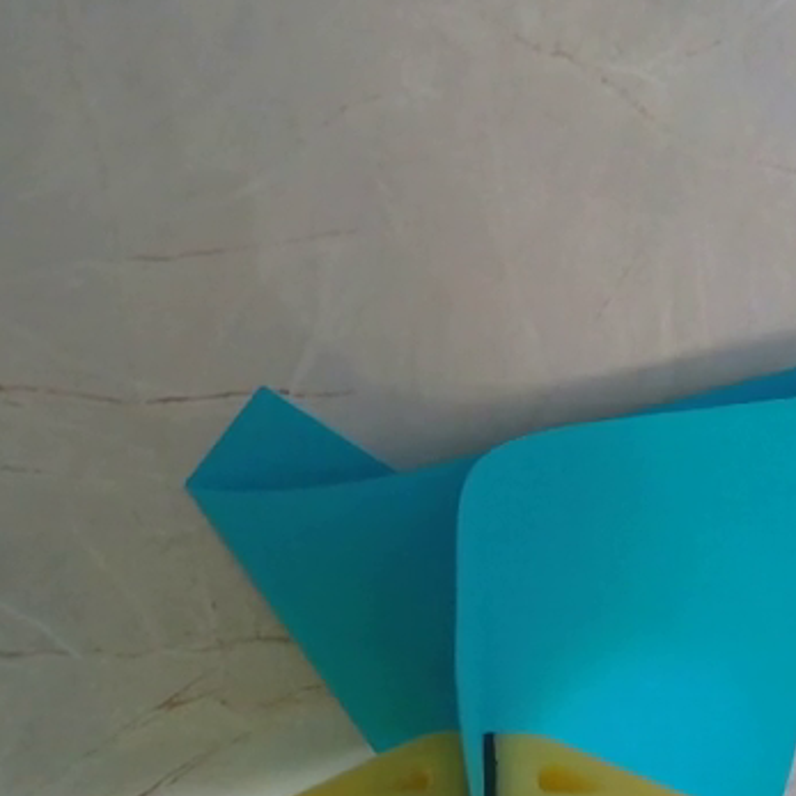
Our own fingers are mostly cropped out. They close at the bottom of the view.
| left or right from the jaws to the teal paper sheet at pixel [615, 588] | Right. |
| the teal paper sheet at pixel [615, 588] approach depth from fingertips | 2 centimetres. |
